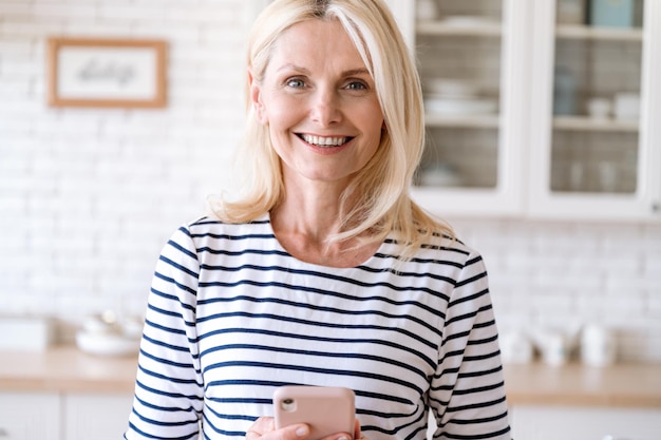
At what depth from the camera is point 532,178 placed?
2.86m

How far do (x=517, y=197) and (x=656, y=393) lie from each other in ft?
2.44

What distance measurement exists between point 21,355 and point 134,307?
0.43 meters

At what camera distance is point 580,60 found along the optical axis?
2.89 meters

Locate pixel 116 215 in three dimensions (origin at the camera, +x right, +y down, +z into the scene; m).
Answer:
(-0.78, -0.02, 3.14)

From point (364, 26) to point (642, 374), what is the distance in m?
2.09

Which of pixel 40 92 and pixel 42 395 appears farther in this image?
pixel 40 92

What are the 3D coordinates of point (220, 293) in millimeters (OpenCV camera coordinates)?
(-178, 119, 1387)

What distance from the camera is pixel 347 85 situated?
1364 millimetres

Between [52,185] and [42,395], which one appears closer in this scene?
[42,395]

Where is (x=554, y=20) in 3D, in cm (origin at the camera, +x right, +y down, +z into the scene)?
(74, -66, 284)

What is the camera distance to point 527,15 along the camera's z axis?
2.82 m

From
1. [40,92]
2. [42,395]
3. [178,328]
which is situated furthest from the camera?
[40,92]

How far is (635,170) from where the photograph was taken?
2900 mm

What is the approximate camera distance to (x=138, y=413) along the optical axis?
141cm

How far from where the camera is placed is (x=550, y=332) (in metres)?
3.12

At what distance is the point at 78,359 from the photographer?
9.42 ft

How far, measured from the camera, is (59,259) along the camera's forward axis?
10.3ft

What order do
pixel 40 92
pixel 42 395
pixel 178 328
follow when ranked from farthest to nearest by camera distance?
pixel 40 92
pixel 42 395
pixel 178 328

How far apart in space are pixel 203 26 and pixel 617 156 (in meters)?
1.52

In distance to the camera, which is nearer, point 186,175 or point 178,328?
point 178,328

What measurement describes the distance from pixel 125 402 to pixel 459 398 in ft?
4.85

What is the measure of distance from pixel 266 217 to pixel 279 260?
0.31 feet
